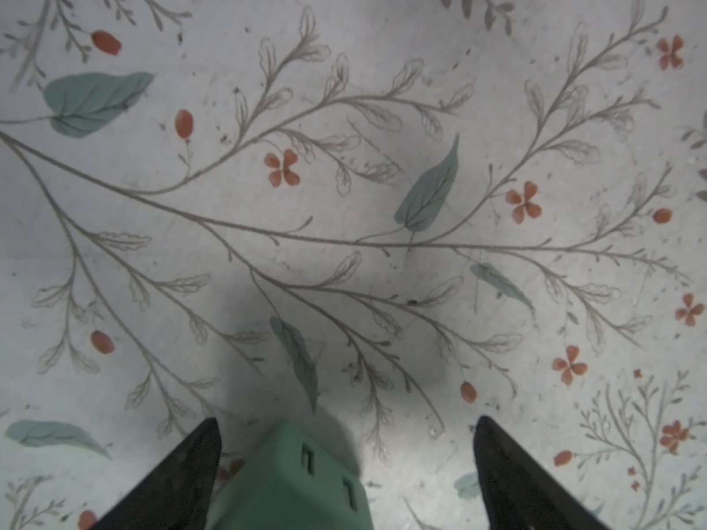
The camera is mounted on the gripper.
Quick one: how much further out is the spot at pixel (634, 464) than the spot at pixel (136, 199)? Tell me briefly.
That's about 3.2 centimetres.

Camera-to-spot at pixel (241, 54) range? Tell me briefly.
Roughly 9.4 centimetres.

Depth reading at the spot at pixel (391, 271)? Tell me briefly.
Roughly 10.7 centimetres.

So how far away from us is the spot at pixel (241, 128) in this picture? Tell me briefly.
Around 9.6 centimetres.

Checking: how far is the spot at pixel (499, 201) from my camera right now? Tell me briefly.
About 10.9 centimetres from the camera.

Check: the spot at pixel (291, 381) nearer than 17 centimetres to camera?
yes

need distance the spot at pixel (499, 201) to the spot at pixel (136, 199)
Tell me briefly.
~12.4 centimetres

